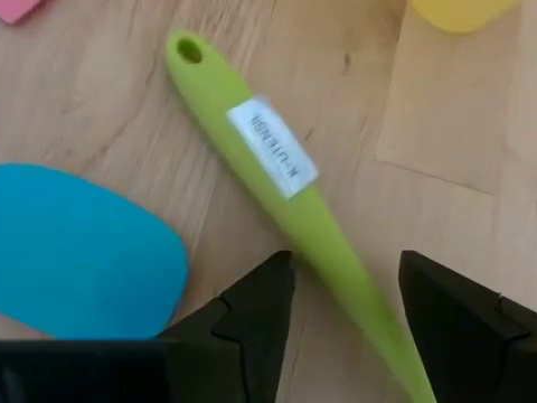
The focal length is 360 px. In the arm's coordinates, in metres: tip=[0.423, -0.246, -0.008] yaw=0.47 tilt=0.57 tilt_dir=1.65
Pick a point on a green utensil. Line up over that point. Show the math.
Green utensil: at (284, 189)
Spot straight below the gripper: (343, 263)
Error right in the image ≈ -0.021 m
Error up in the image ≈ 0.018 m
Image right, in the arm's axes = (cos(yaw), sin(yaw)) = (cos(0.47), sin(0.47)) = (0.892, 0.453)
Image up, in the arm's axes = (-sin(yaw), cos(yaw)) = (-0.453, 0.892)
Move = error right × image right + error up × image up = -0.021 × (0.892, 0.453) + 0.018 × (-0.453, 0.892) = (-0.027, 0.007) m
Goal = tip + move = (0.423, -0.246) + (-0.027, 0.007) = (0.396, -0.239) m
Distance to move = √((-0.027)² + 0.007²) = 0.028 m
Lined up already (within 0.02 m)? 0.028 ≥ 0.02, so no
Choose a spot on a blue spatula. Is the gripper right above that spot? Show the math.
Blue spatula: at (55, 252)
Spot straight below the gripper: (343, 263)
Error right in the image ≈ -0.073 m
Error up in the image ≈ 0.001 m
Image right, in the arm's axes = (cos(yaw), sin(yaw)) = (cos(0.47), sin(0.47)) = (0.892, 0.453)
Image up, in the arm's axes = (-sin(yaw), cos(yaw)) = (-0.453, 0.892)
Move = error right × image right + error up × image up = -0.073 × (0.892, 0.453) + 0.001 × (-0.453, 0.892) = (-0.066, -0.032) m
Goal = tip + move = (0.423, -0.246) + (-0.066, -0.032) = (0.357, -0.278) m
Distance to move = √((-0.066)² + (-0.032)²) = 0.073 m
Lined up (within 0.02 m)? 0.073 ≥ 0.02, so no
